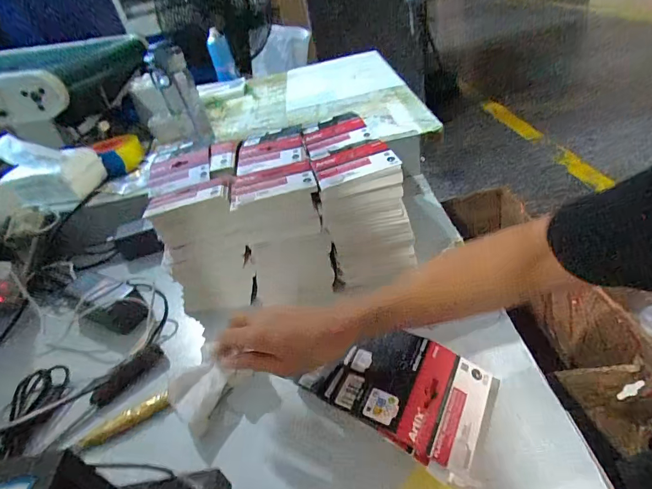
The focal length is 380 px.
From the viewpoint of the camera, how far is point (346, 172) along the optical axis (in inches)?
18.38

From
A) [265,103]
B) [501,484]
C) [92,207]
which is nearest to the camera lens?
[501,484]

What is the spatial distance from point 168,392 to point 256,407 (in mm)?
107

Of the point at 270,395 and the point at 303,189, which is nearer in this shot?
the point at 270,395

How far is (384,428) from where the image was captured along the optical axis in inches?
12.77

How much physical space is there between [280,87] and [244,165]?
71.7 centimetres

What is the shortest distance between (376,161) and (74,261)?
1.862 feet

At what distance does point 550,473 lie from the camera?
31.1cm

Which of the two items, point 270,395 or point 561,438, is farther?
point 270,395

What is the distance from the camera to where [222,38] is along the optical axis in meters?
1.260

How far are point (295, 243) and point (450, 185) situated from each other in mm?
417

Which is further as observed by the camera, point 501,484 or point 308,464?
point 308,464

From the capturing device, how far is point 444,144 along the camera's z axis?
705 mm

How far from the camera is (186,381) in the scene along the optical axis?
1.446 ft

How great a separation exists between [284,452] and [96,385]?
25.5cm

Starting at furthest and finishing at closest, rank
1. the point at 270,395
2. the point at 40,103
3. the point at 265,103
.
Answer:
the point at 265,103, the point at 40,103, the point at 270,395

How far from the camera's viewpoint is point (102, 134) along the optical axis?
1040 mm

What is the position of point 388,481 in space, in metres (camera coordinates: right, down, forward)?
(0.054, 0.205, 0.331)

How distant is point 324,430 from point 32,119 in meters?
0.877

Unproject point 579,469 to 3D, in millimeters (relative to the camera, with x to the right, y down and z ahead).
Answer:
(205, 182, 308)

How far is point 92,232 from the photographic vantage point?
696 mm

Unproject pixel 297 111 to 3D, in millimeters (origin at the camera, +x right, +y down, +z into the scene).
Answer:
(-72, -333, 953)

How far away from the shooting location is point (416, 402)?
33.7 centimetres
